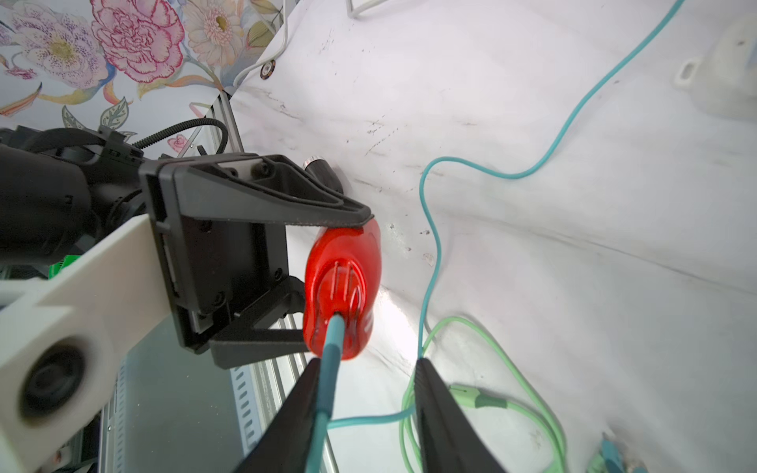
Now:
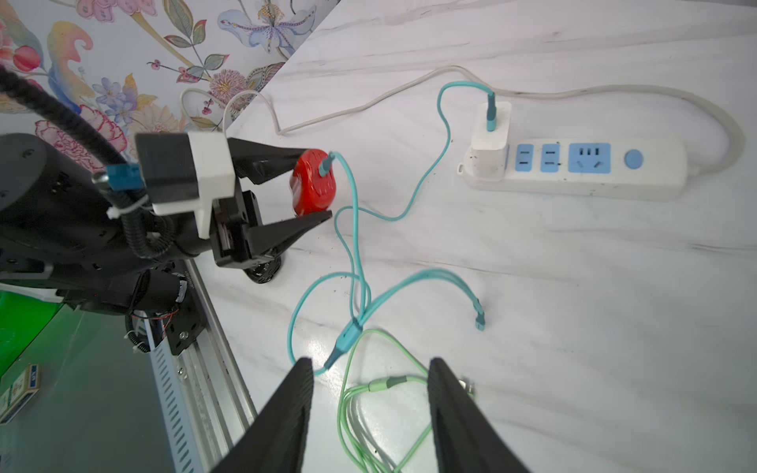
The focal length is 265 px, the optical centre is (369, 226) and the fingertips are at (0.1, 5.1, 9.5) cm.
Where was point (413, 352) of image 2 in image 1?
[521, 369]
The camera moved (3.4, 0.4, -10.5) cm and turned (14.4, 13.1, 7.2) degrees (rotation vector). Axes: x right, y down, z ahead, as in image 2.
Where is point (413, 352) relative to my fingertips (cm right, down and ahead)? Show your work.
Match in image 1: (521, 369)
Lens distortion: small
With the camera's turn undone = (521, 369) rotated by (-14.4, -13.1, -7.2) degrees = (488, 427)
Disparity in x = 488 - 413 = 75 px
Pixels from centre = 488 - 369 = 119 px
Depth = (focal length * move right - pixels from centre * move ahead) / disparity = (265 * 3.4 - 119 * (-10.5)) / 75 = (901 - (-1249.5)) / 75 = 2150.5 / 75 = 28.7 cm
Right of the camera ~ 4.7 cm
Down from the camera ~ 12.8 cm
Offset = (right, down, depth) - fingertips = (4.7, 12.8, 28.7) - (0.1, 5.1, 9.5) = (4.6, 7.7, 19.2) cm
Between the fingers? no
